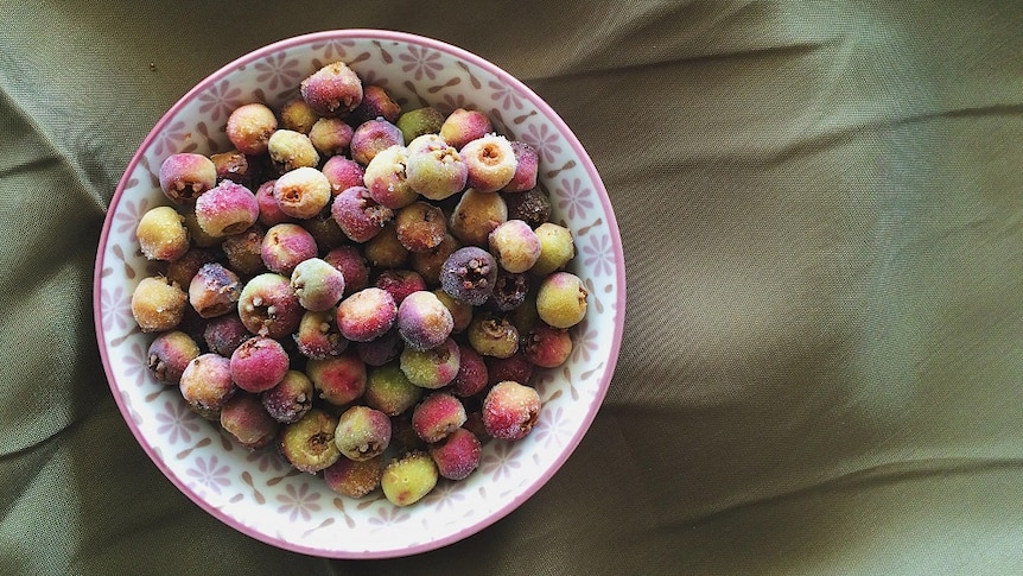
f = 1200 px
(1) The bowl at (265, 472): how wide (cm)? Round it. Leave out the unit.
Solution: 14
(2) Can I get the width of the pile of berries (cm)? Round it. Leave out the unit.
Solution: 12
(3) What would you say the width of the pink bowl rim is (cm)? Round it. Leave out the unit.
Solution: 14
(4) Distance between the pink bowl rim at (563, 132) and the bowl at (265, 472) please
[cm] Round it. Leave out the unit.
Solution: 12
